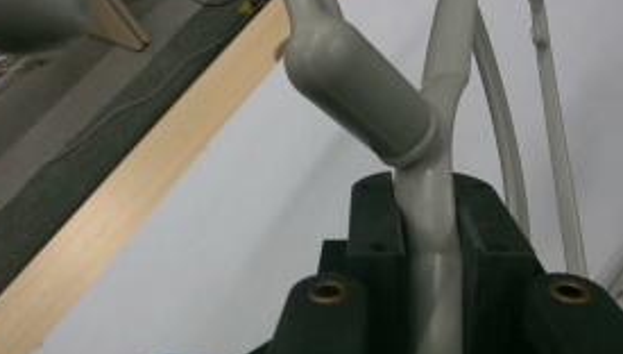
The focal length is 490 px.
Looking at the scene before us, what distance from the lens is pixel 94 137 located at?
4.970 feet

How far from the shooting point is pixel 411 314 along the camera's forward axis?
81 millimetres

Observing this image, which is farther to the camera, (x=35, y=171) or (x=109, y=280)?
(x=35, y=171)

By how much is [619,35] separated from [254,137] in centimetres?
32.6

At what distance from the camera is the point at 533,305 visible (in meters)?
0.07

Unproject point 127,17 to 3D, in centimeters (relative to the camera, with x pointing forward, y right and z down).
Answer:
(155.8, -54.4, -48.2)

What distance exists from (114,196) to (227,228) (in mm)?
142

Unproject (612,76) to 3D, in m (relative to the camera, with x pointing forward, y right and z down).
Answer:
(0.364, 0.242, -0.081)

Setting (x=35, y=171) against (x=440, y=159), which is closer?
(x=440, y=159)

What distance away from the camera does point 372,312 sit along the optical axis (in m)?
0.08

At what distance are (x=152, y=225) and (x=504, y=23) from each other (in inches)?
13.97

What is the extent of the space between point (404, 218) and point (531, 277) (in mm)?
25

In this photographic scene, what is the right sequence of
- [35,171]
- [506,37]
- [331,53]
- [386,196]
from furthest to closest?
[35,171] → [506,37] → [386,196] → [331,53]

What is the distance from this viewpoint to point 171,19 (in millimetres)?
1724

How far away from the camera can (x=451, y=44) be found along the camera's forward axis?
102 mm

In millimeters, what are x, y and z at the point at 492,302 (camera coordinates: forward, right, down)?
(75, 29, 20)

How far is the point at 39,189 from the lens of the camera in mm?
1467

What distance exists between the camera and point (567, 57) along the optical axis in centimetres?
38.7

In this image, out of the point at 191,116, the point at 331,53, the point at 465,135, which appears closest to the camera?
the point at 331,53

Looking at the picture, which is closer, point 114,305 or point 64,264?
point 114,305

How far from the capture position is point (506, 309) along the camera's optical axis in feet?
0.24

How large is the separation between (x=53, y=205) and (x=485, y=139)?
1334 mm

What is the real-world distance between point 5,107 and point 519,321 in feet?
6.43
